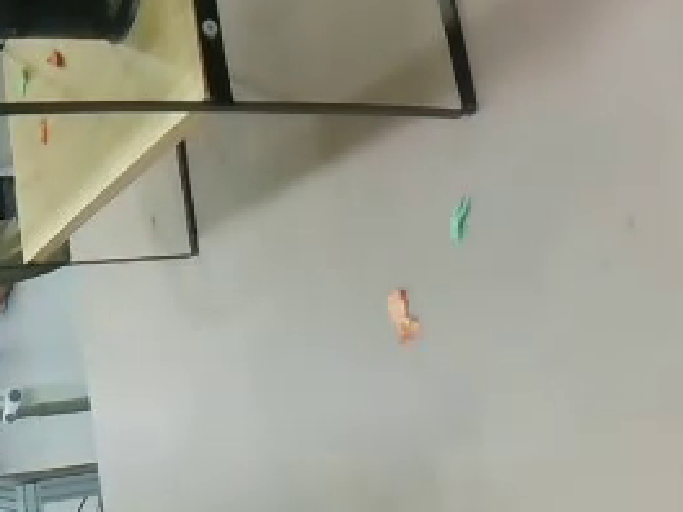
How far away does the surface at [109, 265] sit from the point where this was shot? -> Approx. 41.5 inches
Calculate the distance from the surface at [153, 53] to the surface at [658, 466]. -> Approx. 12.9 inches
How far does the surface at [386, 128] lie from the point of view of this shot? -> Approx. 23.0 inches
